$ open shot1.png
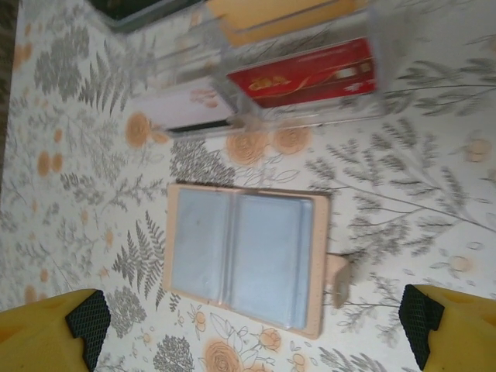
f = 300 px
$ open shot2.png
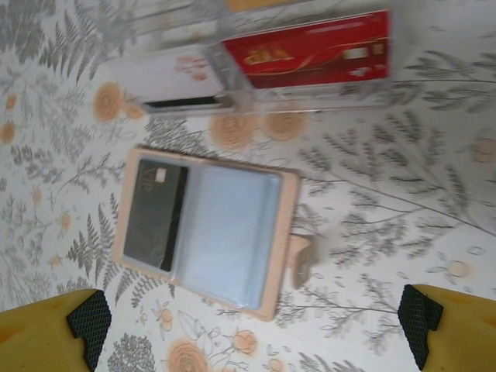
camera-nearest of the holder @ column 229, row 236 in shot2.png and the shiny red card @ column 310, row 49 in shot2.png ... The shiny red card
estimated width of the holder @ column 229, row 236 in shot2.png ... 4 inches
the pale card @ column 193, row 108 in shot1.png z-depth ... 10 inches
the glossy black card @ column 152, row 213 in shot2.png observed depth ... 10 inches
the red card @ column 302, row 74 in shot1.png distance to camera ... 8 inches
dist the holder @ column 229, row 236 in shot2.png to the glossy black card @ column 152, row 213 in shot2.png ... 3 inches
